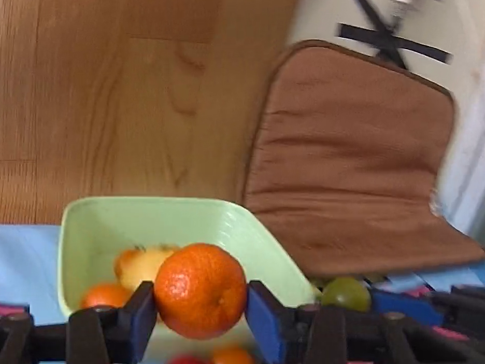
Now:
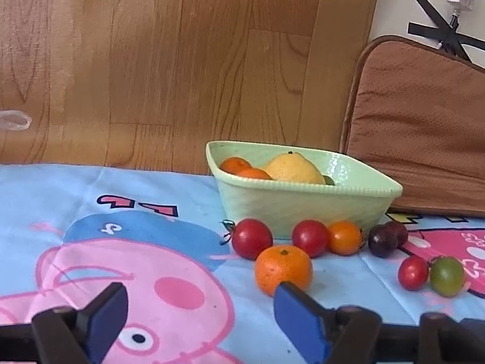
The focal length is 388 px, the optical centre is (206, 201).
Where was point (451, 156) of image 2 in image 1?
[374, 177]
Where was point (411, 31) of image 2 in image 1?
[340, 33]
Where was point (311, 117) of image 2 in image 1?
[206, 141]
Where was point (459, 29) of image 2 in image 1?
[399, 32]
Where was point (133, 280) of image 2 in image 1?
out of view
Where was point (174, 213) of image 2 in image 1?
hidden
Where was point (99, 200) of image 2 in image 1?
out of view
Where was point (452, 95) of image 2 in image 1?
[383, 110]
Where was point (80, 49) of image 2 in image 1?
out of view
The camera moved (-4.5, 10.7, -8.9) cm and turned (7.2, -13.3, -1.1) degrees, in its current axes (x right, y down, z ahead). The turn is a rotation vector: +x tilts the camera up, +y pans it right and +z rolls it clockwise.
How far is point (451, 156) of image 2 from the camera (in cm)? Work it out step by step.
In image 1: (374, 177)
Lens distortion: too large to triangulate
Depth by eye ≈ 54.0 cm
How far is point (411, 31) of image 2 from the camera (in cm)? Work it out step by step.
In image 1: (340, 33)
Lens distortion: too large to triangulate
Depth by eye ≈ 48.6 cm
